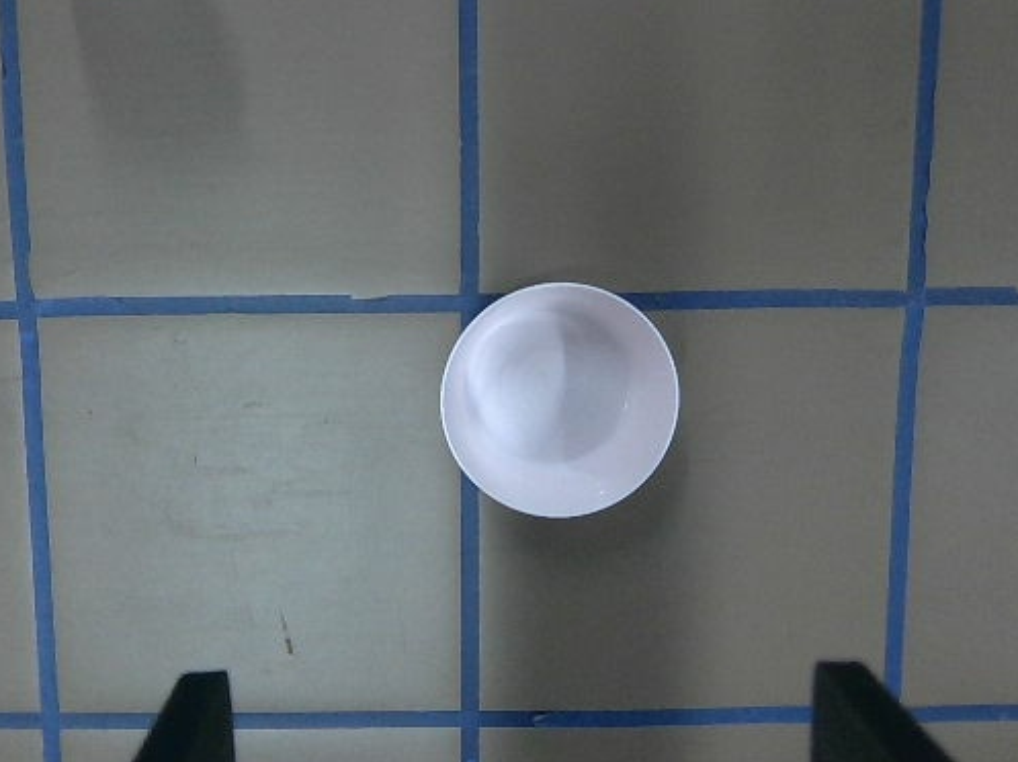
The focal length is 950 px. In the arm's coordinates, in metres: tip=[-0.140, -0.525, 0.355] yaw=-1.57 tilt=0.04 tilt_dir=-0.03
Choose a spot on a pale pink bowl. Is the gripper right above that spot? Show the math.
Pale pink bowl: pixel (560, 400)
Where the gripper would land: (469, 402)
Error right in the image ≈ 0.049 m
Error up in the image ≈ 0.000 m
Image right, in the arm's axes = (cos(yaw), sin(yaw)) = (cos(-1.57), sin(-1.57)) = (0.001, -1.000)
Image up, in the arm's axes = (-sin(yaw), cos(yaw)) = (1.000, 0.001)
Move = error right × image right + error up × image up = 0.049 × (0.001, -1.000) + 0.000 × (1.000, 0.001) = (0.000, -0.049) m
Goal = tip + move = (-0.140, -0.525) + (0.000, -0.049) = (-0.140, -0.574) m
Length of the move = √(0.000² + (-0.049)²) = 0.049 m
Lined up (within 0.02 m)? 0.049 ≥ 0.02, so no
